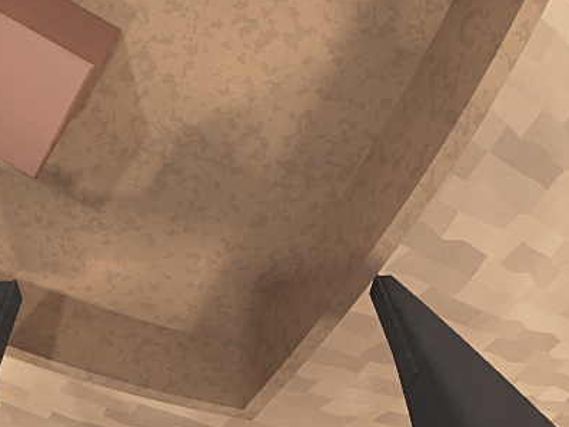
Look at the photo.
Question: the tray @ [222, 97] further from lens than the cube @ [17, 69]
Answer: yes

Question: camera-to-pixel [448, 240] minus camera-to-pixel [163, 34]? A rough figure will do.
Answer: about 5 centimetres

Question: Tell me which of pixel [501, 134] and pixel [438, 83] sits nearer to the lens.
Answer: pixel [438, 83]

Question: what depth is pixel [20, 233] at
A rough figure will do.
Answer: about 13 centimetres

Question: Pixel [76, 173] and pixel [381, 343]: which is further from the camera?
Answer: pixel [381, 343]

Question: Not the pixel distance, the real one: how far is the tray @ [222, 97] from the cube @ [17, 69]? A rough figure will do.
Answer: about 5 centimetres

